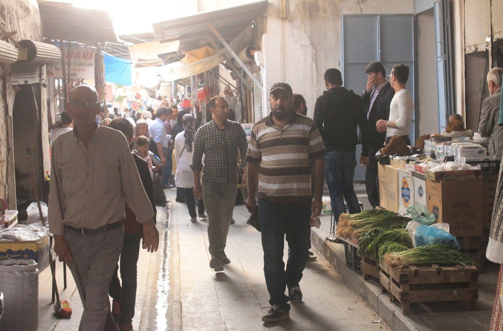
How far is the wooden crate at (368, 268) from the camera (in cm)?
573.4
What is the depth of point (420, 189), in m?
6.207
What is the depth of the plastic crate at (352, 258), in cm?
618.0
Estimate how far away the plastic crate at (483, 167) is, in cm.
584.0
